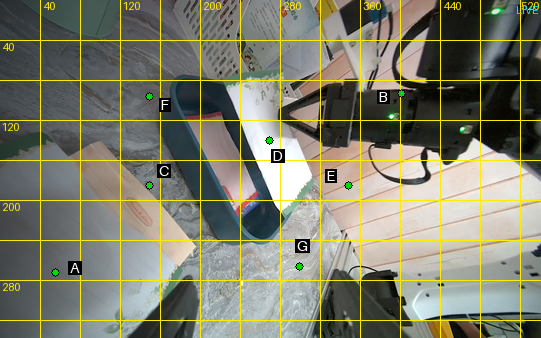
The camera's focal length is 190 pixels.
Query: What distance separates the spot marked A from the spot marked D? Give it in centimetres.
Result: about 22 cm
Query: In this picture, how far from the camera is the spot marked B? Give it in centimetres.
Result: about 20 cm
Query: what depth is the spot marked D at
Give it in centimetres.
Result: about 25 cm
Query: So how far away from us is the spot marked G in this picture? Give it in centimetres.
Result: about 40 cm
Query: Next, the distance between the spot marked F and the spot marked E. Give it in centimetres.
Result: about 62 cm
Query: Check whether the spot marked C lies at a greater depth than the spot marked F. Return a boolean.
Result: false
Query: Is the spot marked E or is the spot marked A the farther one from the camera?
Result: the spot marked E
